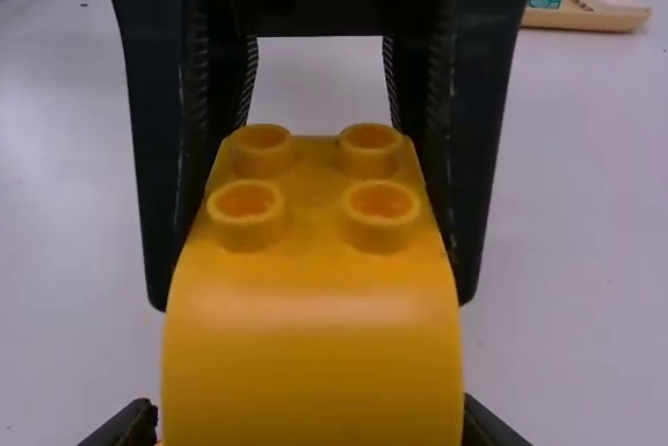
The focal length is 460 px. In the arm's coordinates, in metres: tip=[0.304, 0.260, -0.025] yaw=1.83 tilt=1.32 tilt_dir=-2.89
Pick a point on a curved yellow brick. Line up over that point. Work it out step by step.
Curved yellow brick: at (309, 368)
Going straight down, the gripper lands at: (301, 423)
Error right in the image: about -0.001 m
Error up in the image: about -0.020 m (measured parallel to the ground, though from here the point appears above the landing spot)
Image right, in the arm's axes = (cos(yaw), sin(yaw)) = (cos(1.83), sin(1.83)) = (-0.256, 0.967)
Image up, in the arm's axes = (-sin(yaw), cos(yaw)) = (-0.967, -0.256)
Move = error right * image right + error up * image up = -0.001 * (-0.256, 0.967) + (-0.020) * (-0.967, -0.256) = (0.020, 0.004) m
Goal = tip + move = (0.304, 0.260) + (0.020, 0.004) = (0.324, 0.264) m
Distance to move = sqrt(0.020^2 + 0.004^2) = 0.02040 m
Lined up before moving (within 0.02 m)? 0.02040 >= 0.02, so no
